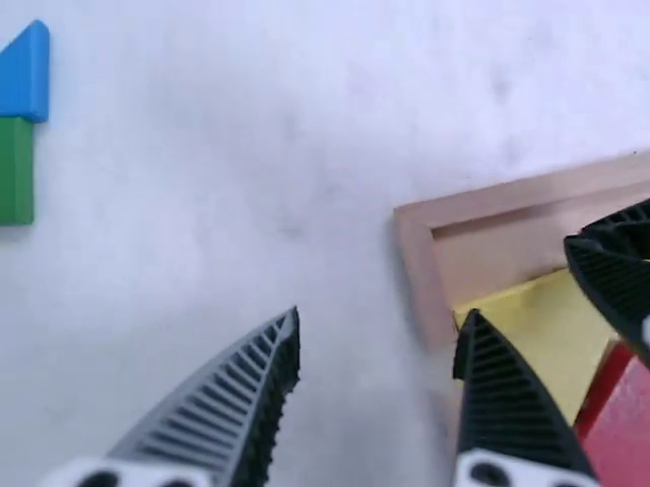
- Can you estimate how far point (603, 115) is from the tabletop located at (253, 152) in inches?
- Straight line: 5.0in.
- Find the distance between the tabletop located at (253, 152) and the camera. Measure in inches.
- Around 6.4in.
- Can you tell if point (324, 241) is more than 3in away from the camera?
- yes
